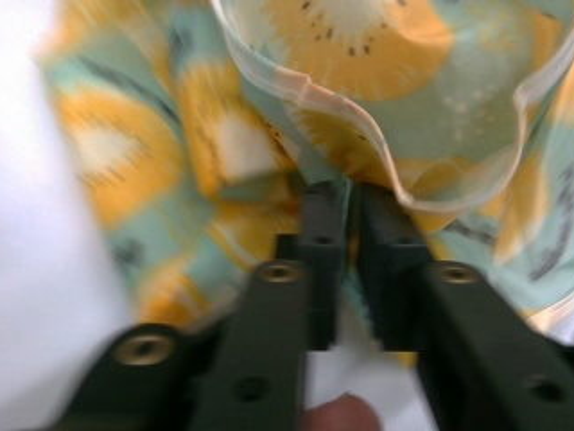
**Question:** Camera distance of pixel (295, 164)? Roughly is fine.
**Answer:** Around 10 centimeters

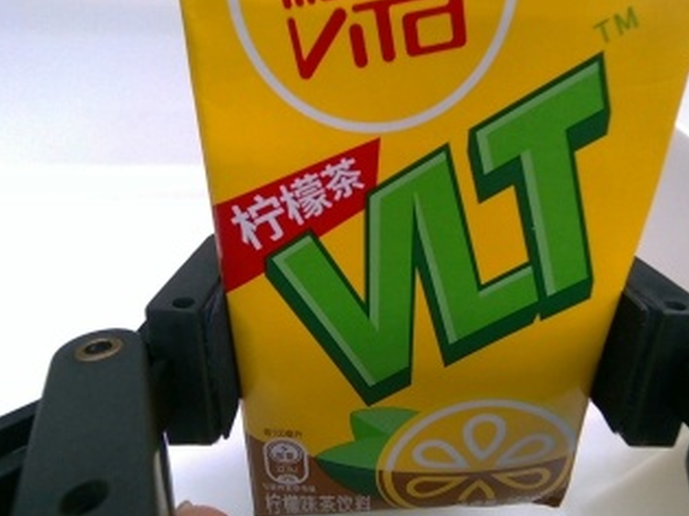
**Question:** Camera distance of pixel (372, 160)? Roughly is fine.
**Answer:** Around 6 centimeters

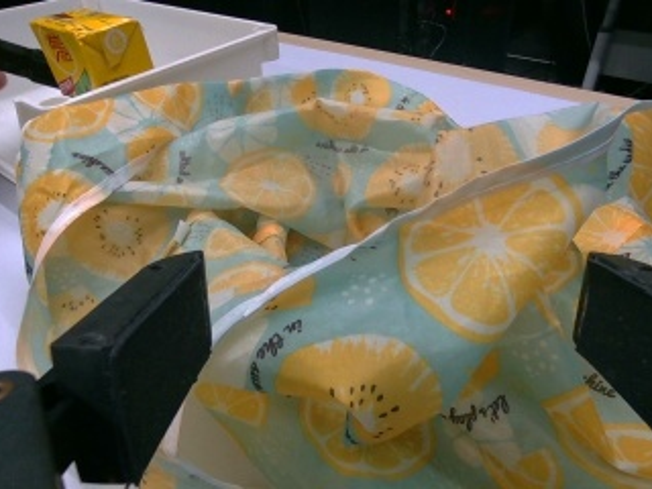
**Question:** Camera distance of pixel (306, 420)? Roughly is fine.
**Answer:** Around 16 centimeters

